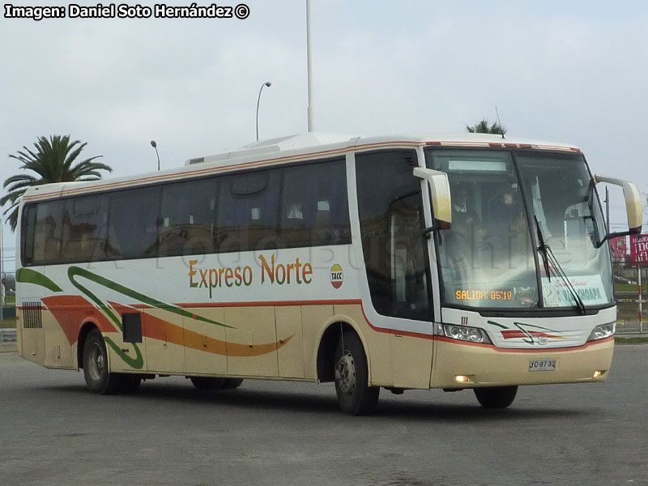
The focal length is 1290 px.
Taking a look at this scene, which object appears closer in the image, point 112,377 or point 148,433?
point 148,433

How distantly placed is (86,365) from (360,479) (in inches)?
501

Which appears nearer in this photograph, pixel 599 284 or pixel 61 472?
pixel 61 472

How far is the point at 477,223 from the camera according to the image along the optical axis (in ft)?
48.0

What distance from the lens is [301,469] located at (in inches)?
411

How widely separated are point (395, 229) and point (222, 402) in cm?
526

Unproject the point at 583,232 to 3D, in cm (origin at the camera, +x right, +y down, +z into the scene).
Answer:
(301, -12, 1498)

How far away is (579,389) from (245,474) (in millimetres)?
10932

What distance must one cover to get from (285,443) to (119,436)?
2081 millimetres

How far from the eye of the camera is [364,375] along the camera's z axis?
600 inches

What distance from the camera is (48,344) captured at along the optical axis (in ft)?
74.4

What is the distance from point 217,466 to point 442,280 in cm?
449

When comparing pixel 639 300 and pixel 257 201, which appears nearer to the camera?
pixel 257 201

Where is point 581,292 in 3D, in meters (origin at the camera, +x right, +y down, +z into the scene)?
(2.93, 0.57, 14.70)

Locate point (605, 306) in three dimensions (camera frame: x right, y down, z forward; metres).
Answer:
(3.25, 0.73, 14.91)

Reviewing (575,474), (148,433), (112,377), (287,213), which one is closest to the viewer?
(575,474)

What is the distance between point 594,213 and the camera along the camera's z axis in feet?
49.9

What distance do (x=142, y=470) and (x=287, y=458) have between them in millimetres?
1332

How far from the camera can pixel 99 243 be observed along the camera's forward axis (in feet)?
69.6

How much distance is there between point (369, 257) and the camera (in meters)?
15.3

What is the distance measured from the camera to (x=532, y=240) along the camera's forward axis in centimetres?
1465

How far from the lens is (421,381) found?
14453mm

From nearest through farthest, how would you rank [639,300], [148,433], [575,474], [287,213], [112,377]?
1. [575,474]
2. [148,433]
3. [287,213]
4. [112,377]
5. [639,300]
